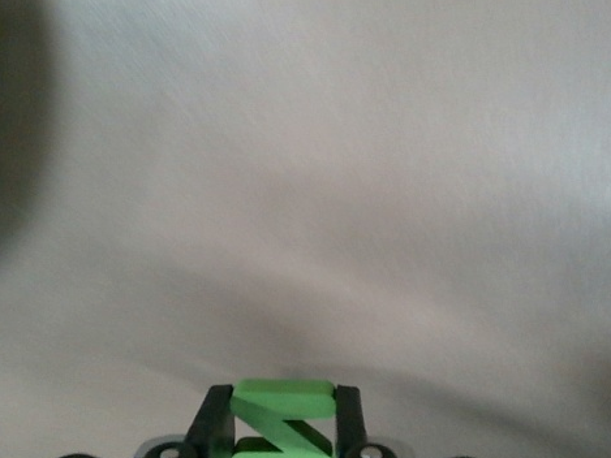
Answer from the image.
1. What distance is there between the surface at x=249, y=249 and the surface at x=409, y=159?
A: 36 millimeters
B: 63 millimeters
B
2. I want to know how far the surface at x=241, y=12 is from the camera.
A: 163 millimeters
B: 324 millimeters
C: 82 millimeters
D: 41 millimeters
A
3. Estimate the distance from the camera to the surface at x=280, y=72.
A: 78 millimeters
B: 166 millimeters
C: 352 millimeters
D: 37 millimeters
B
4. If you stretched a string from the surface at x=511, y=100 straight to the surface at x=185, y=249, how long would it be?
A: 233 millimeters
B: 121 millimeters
B
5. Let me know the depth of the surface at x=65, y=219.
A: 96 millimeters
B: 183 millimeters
B
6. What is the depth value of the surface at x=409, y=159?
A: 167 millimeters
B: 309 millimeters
A
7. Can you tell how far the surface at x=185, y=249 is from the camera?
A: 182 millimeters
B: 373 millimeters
A
